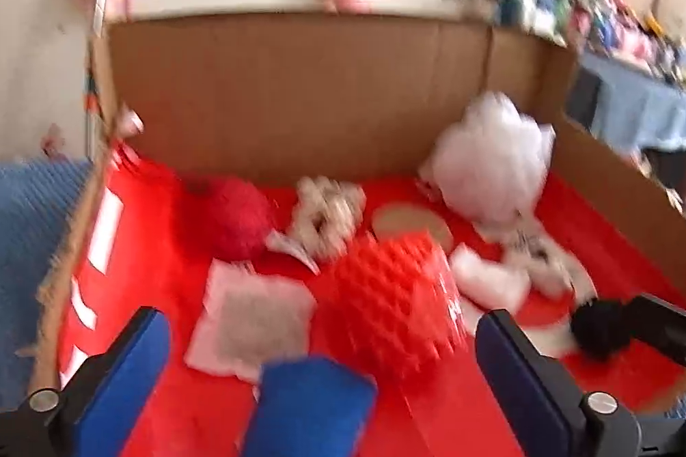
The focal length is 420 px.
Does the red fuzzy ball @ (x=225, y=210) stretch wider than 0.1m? no
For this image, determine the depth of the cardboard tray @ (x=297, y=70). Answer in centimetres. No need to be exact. It's 28cm away.
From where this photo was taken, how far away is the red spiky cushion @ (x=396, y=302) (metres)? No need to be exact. 0.18m, roughly.
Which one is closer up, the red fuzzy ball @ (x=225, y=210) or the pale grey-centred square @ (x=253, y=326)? The closer one is the pale grey-centred square.
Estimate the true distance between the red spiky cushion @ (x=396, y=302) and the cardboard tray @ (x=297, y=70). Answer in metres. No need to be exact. Looks like 0.17m.
